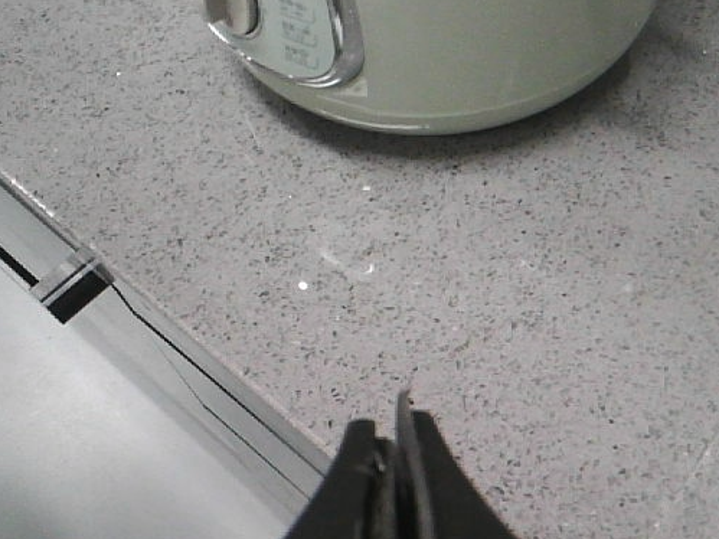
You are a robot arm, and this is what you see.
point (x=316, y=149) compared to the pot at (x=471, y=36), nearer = The pot at (x=471, y=36).
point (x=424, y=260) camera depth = 13 inches.
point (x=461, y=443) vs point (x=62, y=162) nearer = Point (x=461, y=443).
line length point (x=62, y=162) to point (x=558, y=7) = 10 inches.
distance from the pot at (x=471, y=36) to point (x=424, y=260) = 4 inches.
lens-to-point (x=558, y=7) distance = 12 inches.
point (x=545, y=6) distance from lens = 11 inches.
